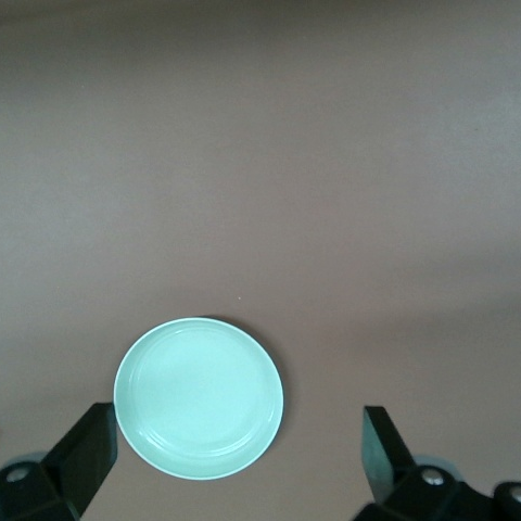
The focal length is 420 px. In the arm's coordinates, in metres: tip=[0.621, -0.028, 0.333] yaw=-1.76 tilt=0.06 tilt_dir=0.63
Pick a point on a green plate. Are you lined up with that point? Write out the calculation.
Green plate: at (198, 396)
Going straight down, the gripper lands at: (271, 291)
Error right in the picture ≈ -0.091 m
Error up in the picture ≈ -0.128 m
Picture right, in the arm's axes = (cos(yaw), sin(yaw)) = (cos(-1.76), sin(-1.76)) = (-0.188, -0.982)
Picture up, in the arm's axes = (-sin(yaw), cos(yaw)) = (0.982, -0.188)
Move = error right × picture right + error up × picture up = -0.091 × (-0.188, -0.982) + (-0.128) × (0.982, -0.188) = (-0.109, 0.113) m
Goal = tip + move = (0.621, -0.028) + (-0.109, 0.113) = (0.512, 0.085) m
Distance to move = √((-0.109)² + 0.113²) = 0.157 m
Lined up (within 0.02 m)? 0.157 ≥ 0.02, so no
